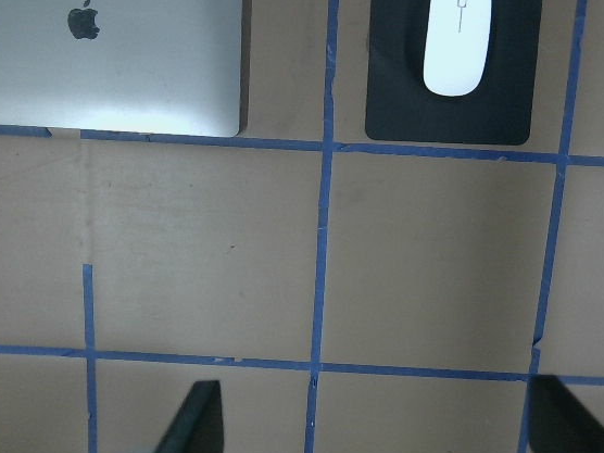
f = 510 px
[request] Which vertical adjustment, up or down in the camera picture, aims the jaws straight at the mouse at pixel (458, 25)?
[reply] up
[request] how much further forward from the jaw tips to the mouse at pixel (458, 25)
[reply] approx. 33.3 centimetres
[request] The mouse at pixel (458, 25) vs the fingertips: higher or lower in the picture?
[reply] higher
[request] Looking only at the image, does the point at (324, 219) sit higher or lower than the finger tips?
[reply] higher
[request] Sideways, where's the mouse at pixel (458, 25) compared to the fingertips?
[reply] right 10.2 centimetres
